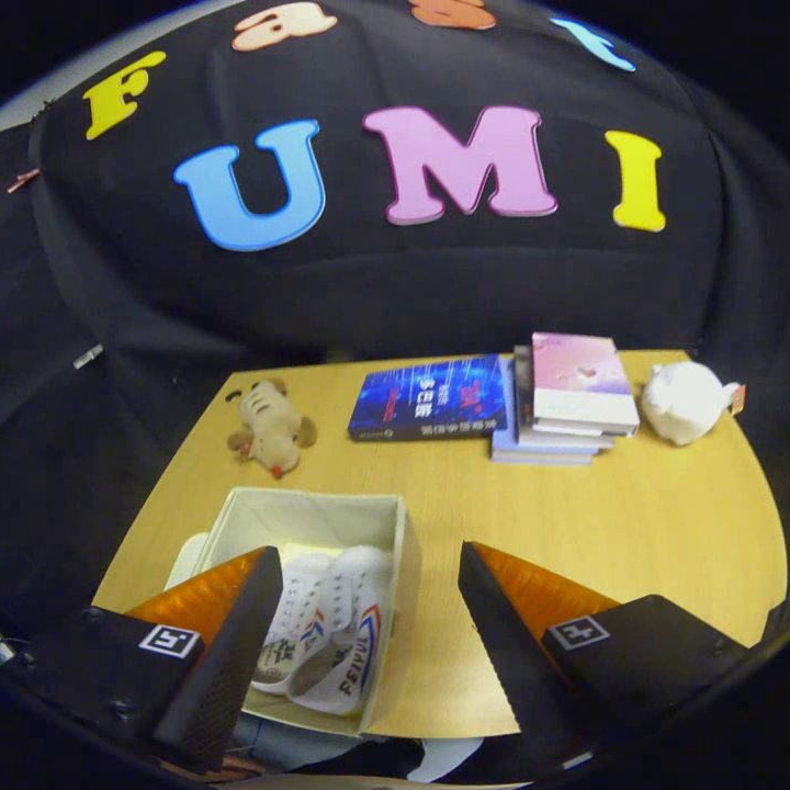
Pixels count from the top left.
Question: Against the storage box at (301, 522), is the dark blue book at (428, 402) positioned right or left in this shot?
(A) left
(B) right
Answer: (B) right

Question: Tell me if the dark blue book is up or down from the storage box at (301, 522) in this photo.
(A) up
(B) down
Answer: (A) up

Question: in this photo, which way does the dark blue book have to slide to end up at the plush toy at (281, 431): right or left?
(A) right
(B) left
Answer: (B) left

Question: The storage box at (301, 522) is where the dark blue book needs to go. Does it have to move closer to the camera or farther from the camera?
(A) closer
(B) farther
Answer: (A) closer

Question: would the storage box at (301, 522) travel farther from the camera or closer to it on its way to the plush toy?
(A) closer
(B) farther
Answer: (B) farther

